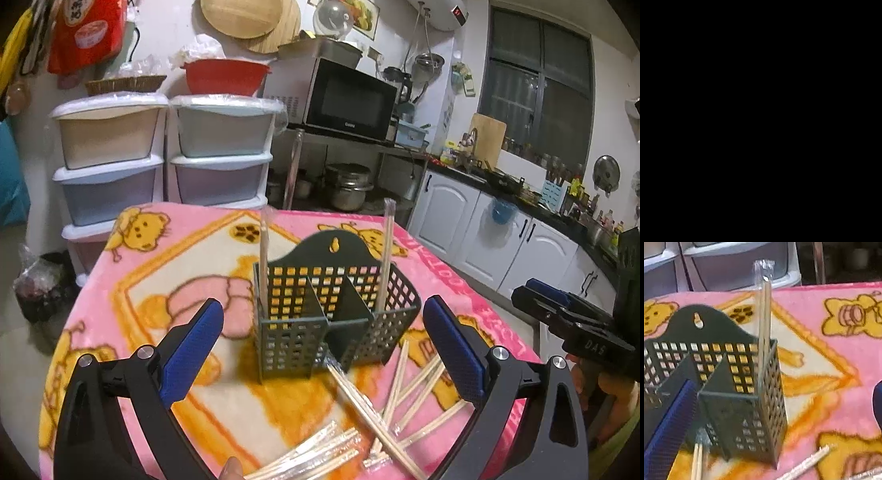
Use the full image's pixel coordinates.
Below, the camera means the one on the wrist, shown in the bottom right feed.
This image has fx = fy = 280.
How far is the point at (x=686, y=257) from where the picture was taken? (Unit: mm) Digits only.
793
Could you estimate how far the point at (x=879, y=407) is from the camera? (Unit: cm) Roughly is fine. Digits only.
11
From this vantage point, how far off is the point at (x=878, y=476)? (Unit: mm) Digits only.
254
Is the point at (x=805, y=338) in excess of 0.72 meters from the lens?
no
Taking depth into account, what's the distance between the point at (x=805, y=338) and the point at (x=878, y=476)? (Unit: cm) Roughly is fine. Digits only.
29
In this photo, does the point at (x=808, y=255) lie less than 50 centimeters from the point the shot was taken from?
no
